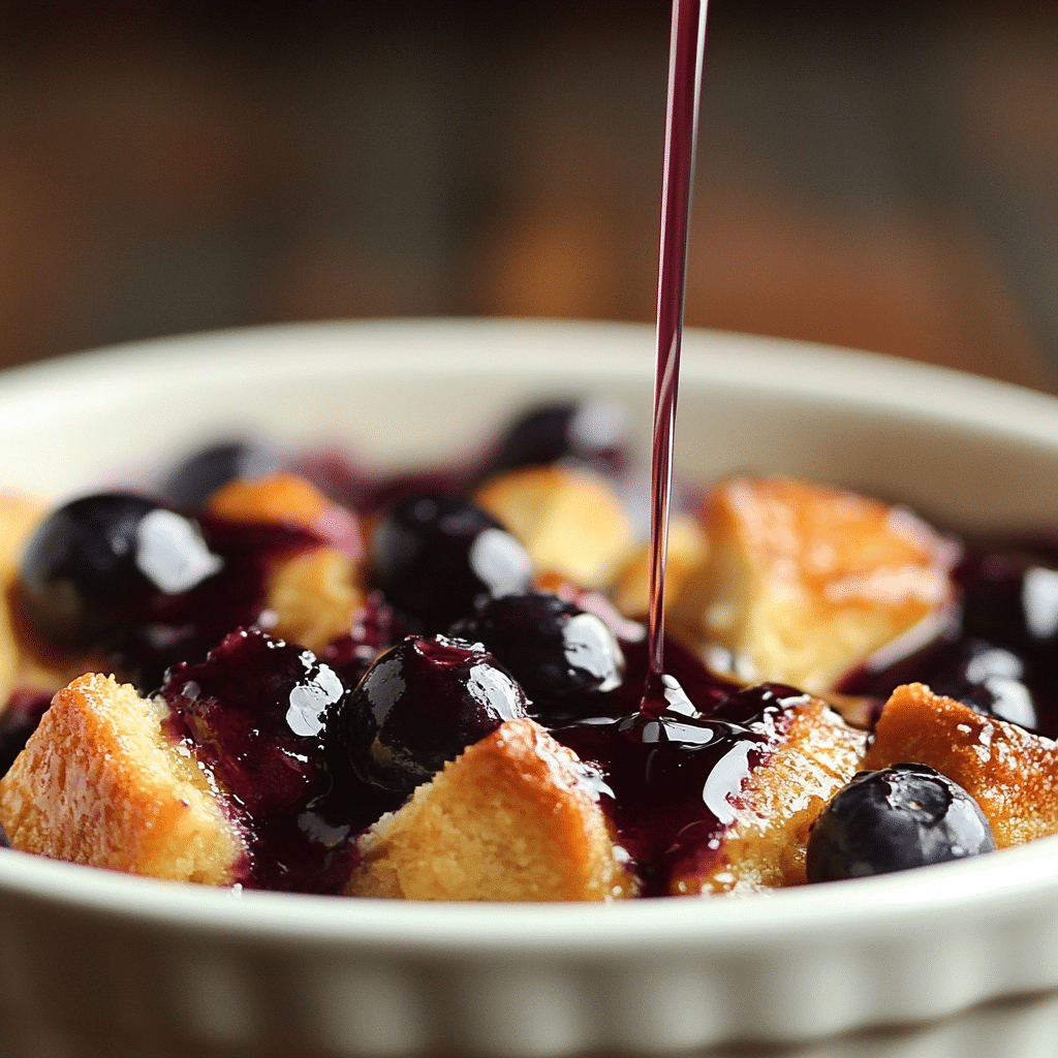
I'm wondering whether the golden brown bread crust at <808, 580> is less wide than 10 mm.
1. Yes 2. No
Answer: 2
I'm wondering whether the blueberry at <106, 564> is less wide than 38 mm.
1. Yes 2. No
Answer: 1
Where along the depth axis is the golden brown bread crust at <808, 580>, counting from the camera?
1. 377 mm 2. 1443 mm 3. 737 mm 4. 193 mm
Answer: 4
